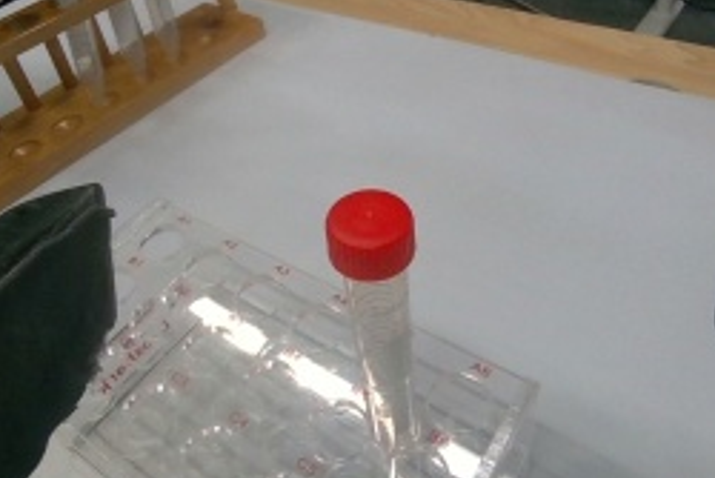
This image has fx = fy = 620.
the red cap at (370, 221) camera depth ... 14.4 centimetres
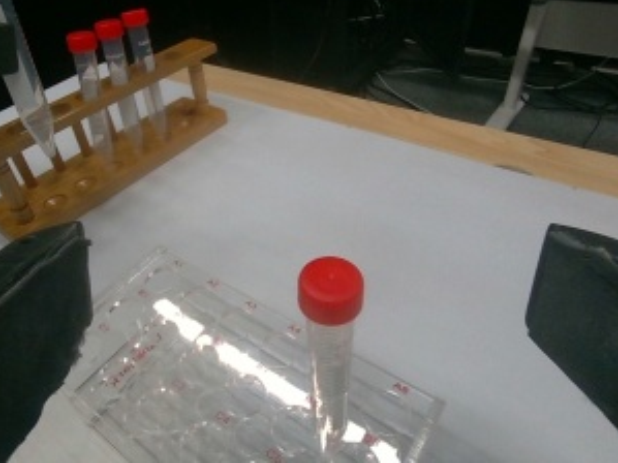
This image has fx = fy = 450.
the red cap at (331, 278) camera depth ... 14.2 centimetres
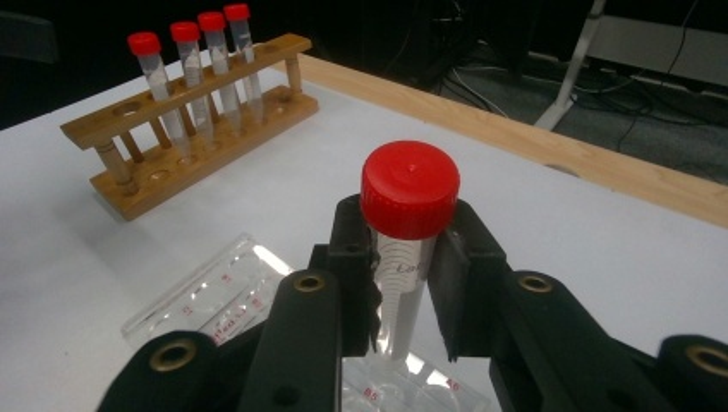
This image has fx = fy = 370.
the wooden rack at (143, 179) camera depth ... 34.7 centimetres
